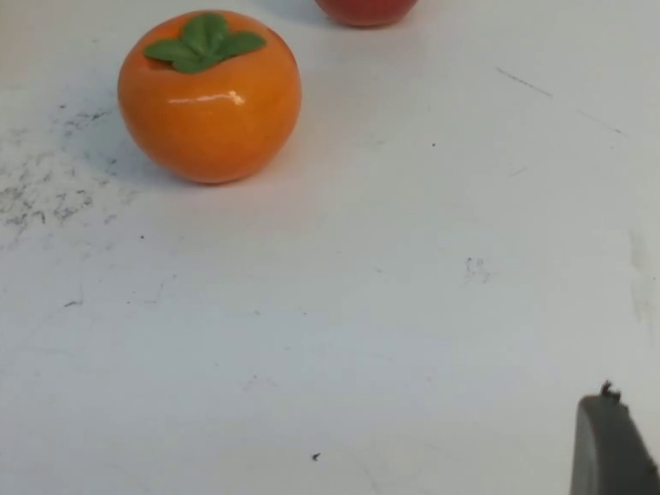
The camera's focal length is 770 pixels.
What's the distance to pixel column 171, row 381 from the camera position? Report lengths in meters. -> The camera is 0.282 m from pixel column 171, row 381.
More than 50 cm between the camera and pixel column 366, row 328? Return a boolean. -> false
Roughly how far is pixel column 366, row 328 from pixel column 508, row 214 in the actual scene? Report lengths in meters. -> They're about 0.088 m apart.
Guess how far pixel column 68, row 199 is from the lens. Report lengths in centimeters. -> Somewhere near 37.1 cm.
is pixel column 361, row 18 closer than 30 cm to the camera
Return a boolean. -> false
